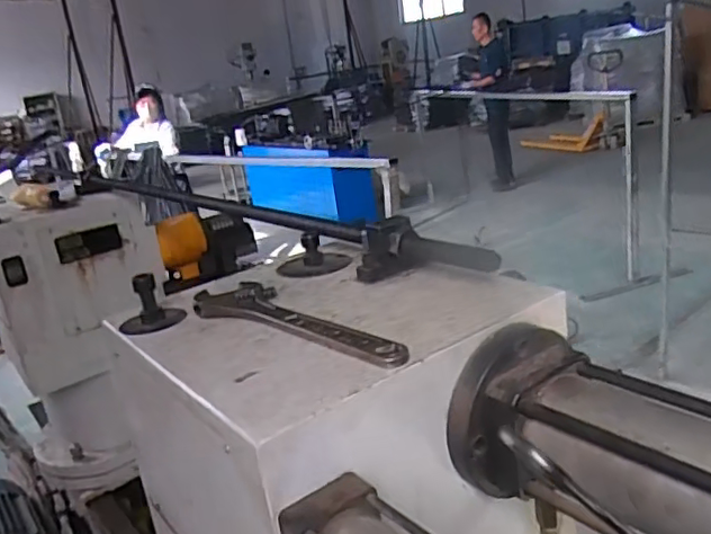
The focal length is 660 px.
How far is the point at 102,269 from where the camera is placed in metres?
1.558

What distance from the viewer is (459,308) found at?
0.624m

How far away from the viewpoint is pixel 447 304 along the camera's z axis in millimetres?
638

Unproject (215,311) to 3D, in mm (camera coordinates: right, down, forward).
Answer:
(-147, 47, 691)

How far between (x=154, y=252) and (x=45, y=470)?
23.54 inches

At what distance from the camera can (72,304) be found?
1.530 m

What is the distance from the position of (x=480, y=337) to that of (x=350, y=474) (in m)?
0.165

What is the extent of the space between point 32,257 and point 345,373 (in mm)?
1163

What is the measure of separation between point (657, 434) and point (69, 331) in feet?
4.545

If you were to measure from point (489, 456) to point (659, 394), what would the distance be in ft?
0.480

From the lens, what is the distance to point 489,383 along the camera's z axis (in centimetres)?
55.2

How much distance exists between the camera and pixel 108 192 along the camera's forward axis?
1.626 m

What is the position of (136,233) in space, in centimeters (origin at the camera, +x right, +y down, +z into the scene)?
(-53.0, -8.0, 159.8)

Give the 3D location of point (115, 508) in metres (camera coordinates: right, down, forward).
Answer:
(-0.586, 0.588, 1.608)

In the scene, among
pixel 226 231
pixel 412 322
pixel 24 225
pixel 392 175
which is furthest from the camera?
pixel 392 175

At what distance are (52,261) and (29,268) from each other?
0.051 m

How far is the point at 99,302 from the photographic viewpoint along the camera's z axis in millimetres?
1566

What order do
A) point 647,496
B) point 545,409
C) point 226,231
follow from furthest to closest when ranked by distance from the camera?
1. point 226,231
2. point 545,409
3. point 647,496

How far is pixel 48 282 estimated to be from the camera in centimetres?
148.3

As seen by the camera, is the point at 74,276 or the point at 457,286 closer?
the point at 457,286

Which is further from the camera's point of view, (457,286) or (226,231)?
(226,231)

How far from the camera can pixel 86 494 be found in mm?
1617
